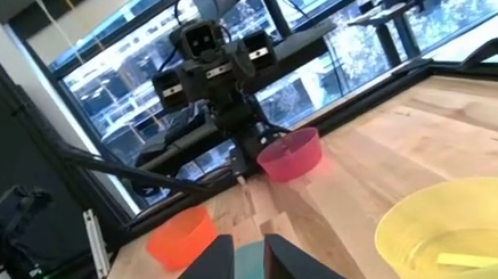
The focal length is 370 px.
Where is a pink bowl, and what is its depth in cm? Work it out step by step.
Pixel: (291, 156)
Opposite edges: (265, 170), (320, 142)
Span in pixels = √((320 - 265)² + (170 - 142)²) = 62 px
True span ≈ 10.6 cm
Depth = focal length × true span / span in pixels = 370 × 10.6 / 62 = 63.3 cm
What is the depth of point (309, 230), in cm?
47.6
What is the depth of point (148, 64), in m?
3.550
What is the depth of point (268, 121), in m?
0.756
